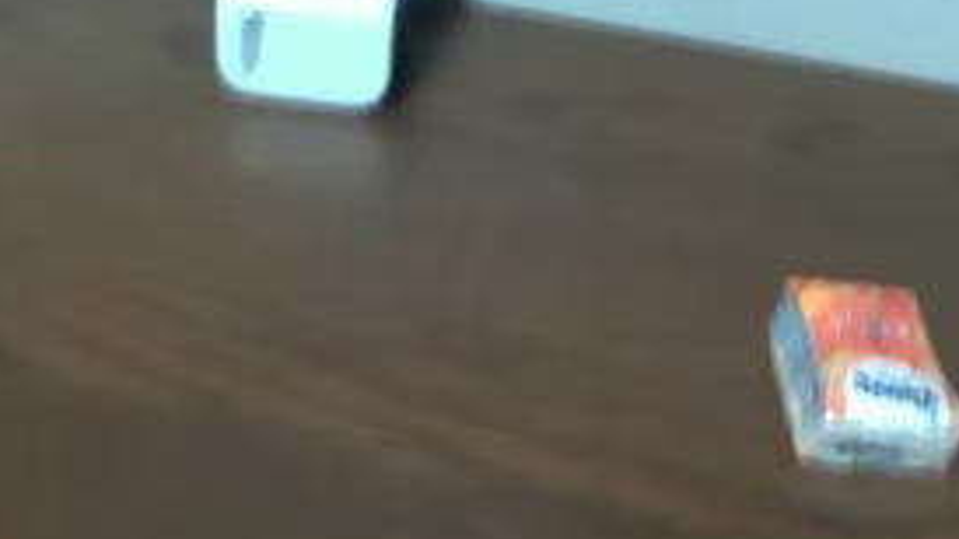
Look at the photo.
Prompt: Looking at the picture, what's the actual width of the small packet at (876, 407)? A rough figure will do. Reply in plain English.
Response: The small packet at (876, 407) is approximately 6 centimeters in width.

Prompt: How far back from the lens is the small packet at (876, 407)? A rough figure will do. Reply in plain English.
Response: The z-distance from the camera to the small packet at (876, 407) is 39 centimeters.

